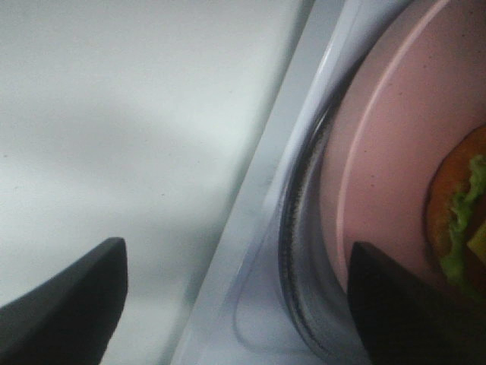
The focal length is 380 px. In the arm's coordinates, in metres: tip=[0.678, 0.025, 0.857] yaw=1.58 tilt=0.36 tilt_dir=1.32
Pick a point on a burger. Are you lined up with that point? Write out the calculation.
Burger: at (456, 204)
Spot straight below the gripper: (172, 142)
Gap right in the image ≈ 0.126 m
Gap up in the image ≈ -0.018 m
Image right, in the arm's axes = (cos(yaw), sin(yaw)) = (cos(1.58), sin(1.58)) = (-0.009, 1.000)
Image up, in the arm's axes = (-sin(yaw), cos(yaw)) = (-1.000, -0.009)
Move = gap right · image right + gap up · image up = 0.126 · (-0.009, 1.000) + (-0.018) · (-1.000, -0.009) = (0.017, 0.126) m
Target = tip + move = (0.678, 0.025) + (0.017, 0.126) = (0.695, 0.151) m
Distance to move = √(0.017² + 0.126²) = 0.127 m
Lined up (within 0.02 m)? 0.127 ≥ 0.02, so no
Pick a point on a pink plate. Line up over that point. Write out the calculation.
Pink plate: at (414, 100)
Spot straight below the gripper: (172, 142)
Gap right in the image ≈ 0.111 m
Gap up in the image ≈ 0.030 m
Image right, in the arm's axes = (cos(yaw), sin(yaw)) = (cos(1.58), sin(1.58)) = (-0.009, 1.000)
Image up, in the arm's axes = (-sin(yaw), cos(yaw)) = (-1.000, -0.009)
Move = gap right · image right + gap up · image up = 0.111 · (-0.009, 1.000) + 0.030 · (-1.000, -0.009) = (-0.031, 0.111) m
Target = tip + move = (0.678, 0.025) + (-0.031, 0.111) = (0.647, 0.136) m
Distance to move = √((-0.031)² + 0.111²) = 0.115 m
Lined up to begin with (within 0.02 m)? 0.115 ≥ 0.02, so no
